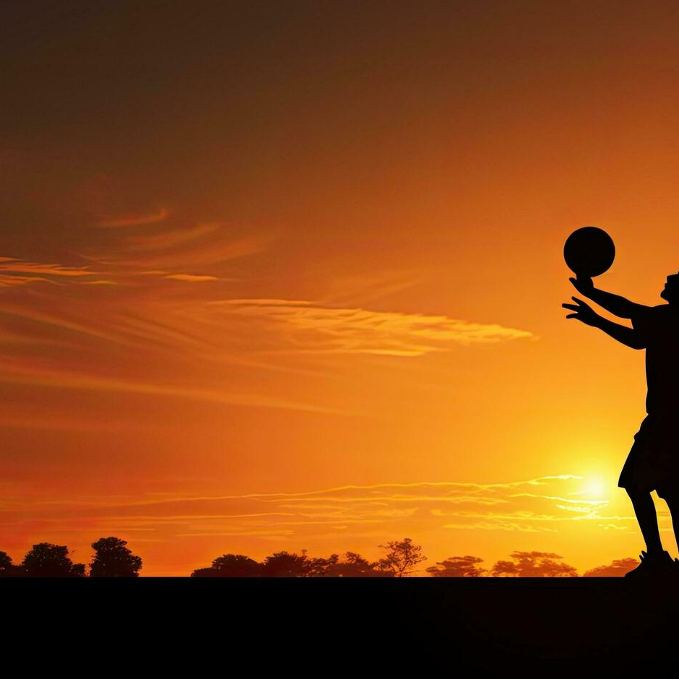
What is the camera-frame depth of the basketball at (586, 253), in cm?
741.8
